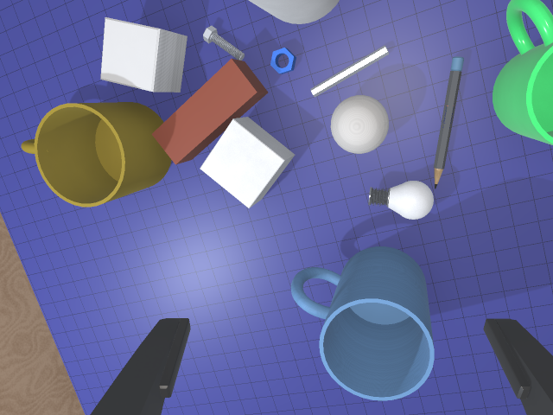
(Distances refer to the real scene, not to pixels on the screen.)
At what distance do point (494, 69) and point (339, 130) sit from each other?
5.31 inches

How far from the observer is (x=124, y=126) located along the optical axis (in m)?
0.379

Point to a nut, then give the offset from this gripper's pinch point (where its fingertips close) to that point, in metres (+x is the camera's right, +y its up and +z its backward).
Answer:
(276, 58), offset (-0.016, 0.161, -0.268)

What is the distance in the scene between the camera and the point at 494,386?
16.22 inches

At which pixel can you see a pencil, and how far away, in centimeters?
(448, 117), 36.0 centimeters

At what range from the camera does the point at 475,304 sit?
0.398m

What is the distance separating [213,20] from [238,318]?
29.4cm

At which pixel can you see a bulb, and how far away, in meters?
(405,199), 0.362 meters

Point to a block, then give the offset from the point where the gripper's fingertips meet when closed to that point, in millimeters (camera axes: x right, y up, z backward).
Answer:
[246, 161], offset (-42, 71, -266)

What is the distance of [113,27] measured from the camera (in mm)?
375

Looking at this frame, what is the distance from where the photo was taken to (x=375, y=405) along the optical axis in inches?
17.75

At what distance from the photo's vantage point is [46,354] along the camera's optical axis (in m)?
0.636

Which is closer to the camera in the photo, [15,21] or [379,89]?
[379,89]

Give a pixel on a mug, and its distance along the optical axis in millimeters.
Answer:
(374, 332), 409 millimeters

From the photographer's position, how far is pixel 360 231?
0.411 metres

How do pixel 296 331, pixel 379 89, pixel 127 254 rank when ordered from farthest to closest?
1. pixel 127 254
2. pixel 296 331
3. pixel 379 89

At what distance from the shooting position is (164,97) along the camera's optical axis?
43.3 centimetres

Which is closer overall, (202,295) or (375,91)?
(375,91)

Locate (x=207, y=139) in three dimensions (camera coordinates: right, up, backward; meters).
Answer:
(-0.062, 0.062, -0.407)

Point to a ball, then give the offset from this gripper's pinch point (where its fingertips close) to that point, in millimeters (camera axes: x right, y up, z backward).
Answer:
(359,124), offset (49, 96, -224)

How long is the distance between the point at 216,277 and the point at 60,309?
0.684 ft

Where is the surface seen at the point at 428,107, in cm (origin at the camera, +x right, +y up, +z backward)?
(12.9, 8.5, -37.0)

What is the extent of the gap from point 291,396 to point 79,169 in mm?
318
